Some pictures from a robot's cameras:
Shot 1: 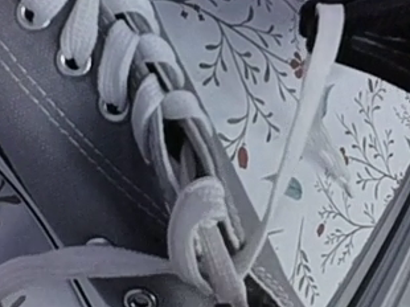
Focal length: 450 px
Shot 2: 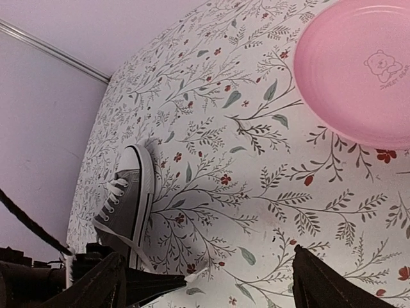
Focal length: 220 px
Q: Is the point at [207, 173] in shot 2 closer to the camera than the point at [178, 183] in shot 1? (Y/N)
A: N
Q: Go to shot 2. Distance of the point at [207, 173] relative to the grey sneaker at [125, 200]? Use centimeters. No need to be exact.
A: approximately 15 centimetres
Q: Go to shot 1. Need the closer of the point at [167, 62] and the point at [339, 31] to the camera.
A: the point at [167, 62]
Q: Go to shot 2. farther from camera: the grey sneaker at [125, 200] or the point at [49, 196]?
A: the point at [49, 196]
